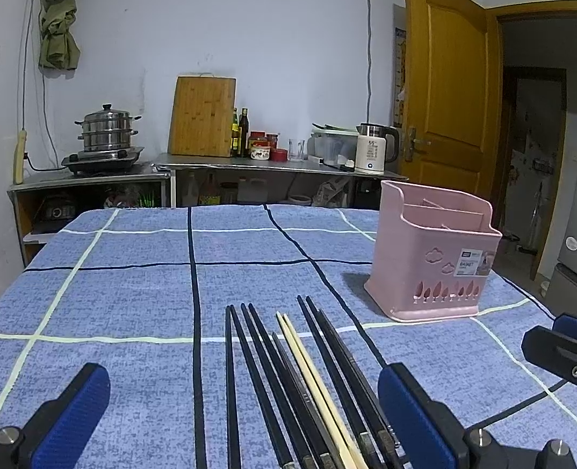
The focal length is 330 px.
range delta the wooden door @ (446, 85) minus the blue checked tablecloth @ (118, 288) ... 1.25 meters.
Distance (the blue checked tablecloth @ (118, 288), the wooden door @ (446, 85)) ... 1.91 meters.
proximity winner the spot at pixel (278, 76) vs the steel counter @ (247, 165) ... The steel counter @ (247, 165).
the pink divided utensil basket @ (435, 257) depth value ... 0.33 meters.
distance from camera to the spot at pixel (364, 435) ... 0.20 meters.
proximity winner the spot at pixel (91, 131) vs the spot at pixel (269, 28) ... The spot at pixel (91, 131).
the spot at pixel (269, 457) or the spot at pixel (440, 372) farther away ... The spot at pixel (440, 372).
